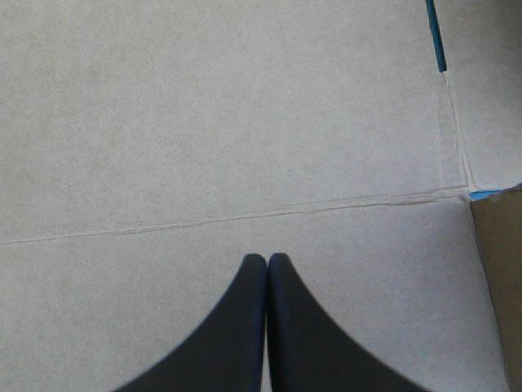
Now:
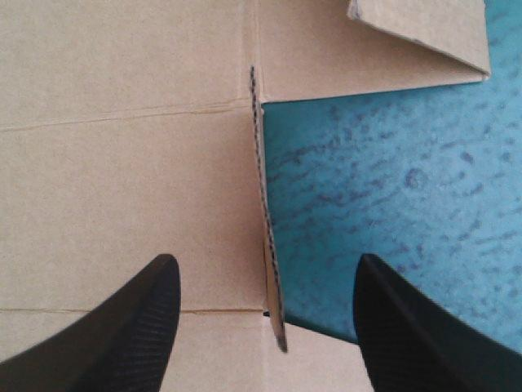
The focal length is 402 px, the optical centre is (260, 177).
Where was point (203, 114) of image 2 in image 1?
[401, 206]
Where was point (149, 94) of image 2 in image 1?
[335, 185]
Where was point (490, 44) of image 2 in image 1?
out of view
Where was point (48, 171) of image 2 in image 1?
[220, 273]
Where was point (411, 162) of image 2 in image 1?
out of view
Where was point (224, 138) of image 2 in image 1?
[430, 232]
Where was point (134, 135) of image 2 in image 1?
[319, 230]
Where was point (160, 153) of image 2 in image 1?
[352, 250]
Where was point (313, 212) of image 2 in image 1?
out of view
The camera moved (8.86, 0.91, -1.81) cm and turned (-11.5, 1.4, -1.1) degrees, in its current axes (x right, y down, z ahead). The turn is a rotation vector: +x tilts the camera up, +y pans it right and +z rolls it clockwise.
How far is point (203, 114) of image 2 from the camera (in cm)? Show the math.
Same point in image 1: (401, 206)
Lens distortion: small
With the camera's turn undone = (401, 206) rotated by (11.5, -1.4, 1.1) degrees = (391, 128)
Parallax in x = 391 - 203 = 188 px
Pixels from centre = 391 - 260 = 131 px
Depth = (focal length * move right - pixels from centre * move ahead) / parallax = (402 * 8.86 - 131 * (-1.81)) / 188 = (3561.72 - (-237.11)) / 188 = 3798.83 / 188 = 20.2 cm
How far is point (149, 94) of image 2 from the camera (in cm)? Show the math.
Same point in image 1: (335, 185)
Lens distortion: small
With the camera's turn undone = (335, 185) rotated by (11.5, -1.4, 1.1) degrees = (327, 105)
Parallax in x = 327 - 149 = 178 px
Pixels from centre = 327 - 260 = 67 px
Depth = (focal length * move right - pixels from centre * move ahead) / parallax = (402 * 8.86 - 67 * (-1.81)) / 178 = (3561.72 - (-121.27)) / 178 = 3682.99 / 178 = 20.7 cm
